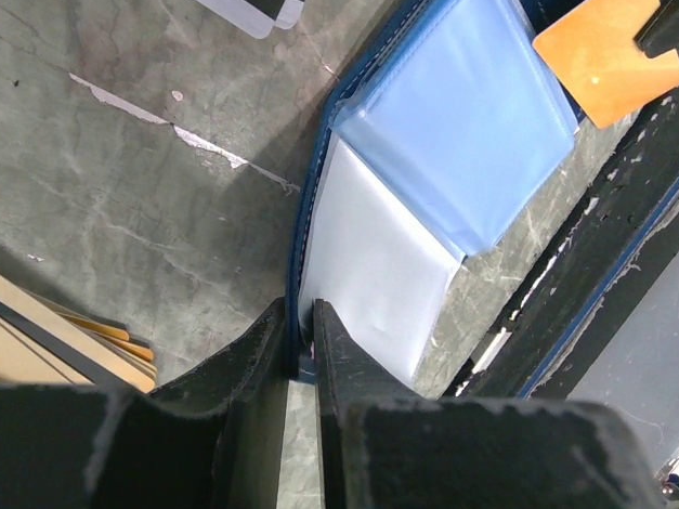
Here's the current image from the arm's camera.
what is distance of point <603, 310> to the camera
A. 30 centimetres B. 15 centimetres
A
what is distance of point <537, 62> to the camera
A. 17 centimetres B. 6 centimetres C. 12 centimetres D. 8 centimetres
A
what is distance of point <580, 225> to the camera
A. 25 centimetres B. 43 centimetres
A
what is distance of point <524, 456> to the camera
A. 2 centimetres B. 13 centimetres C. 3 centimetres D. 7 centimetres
C
